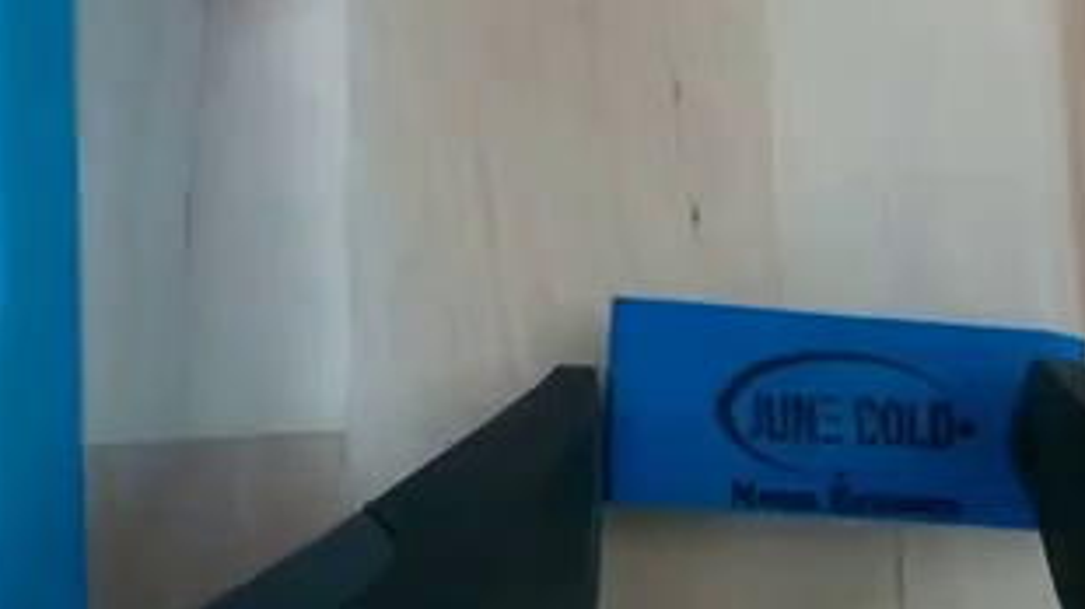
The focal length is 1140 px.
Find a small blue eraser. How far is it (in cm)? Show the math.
Location: (848, 418)
Opposite edges: (836, 517), (851, 318)
Span in pixels = √((851 − 836)² + (517 − 318)²) = 200 px
True span ≈ 1.9 cm
Depth = focal length × true span ÷ span in pixels = 1140 × 1.9 ÷ 200 = 10.8 cm
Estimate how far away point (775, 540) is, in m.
0.11
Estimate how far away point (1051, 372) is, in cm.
10.3
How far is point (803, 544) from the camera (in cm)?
10.9
